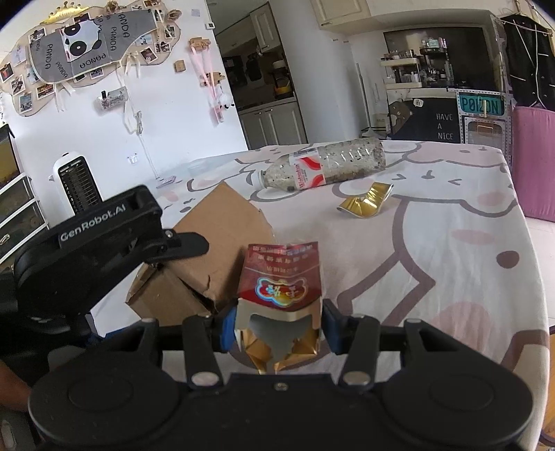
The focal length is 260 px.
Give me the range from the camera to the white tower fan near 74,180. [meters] 0.435 m.
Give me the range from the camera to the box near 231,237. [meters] 0.204 m.
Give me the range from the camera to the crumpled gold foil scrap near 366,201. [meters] 0.293 m.
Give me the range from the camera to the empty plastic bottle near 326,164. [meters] 0.393 m.
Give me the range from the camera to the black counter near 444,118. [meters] 1.536 m.
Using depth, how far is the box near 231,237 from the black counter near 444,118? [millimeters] 2065 mm.
